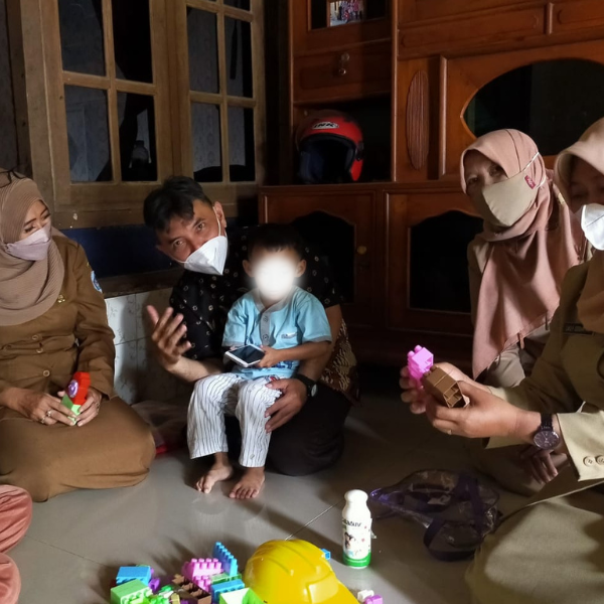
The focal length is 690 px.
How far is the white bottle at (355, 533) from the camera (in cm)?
172.1
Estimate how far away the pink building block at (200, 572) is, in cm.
163.6
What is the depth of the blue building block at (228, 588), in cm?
156.4
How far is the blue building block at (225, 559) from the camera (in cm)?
166.6
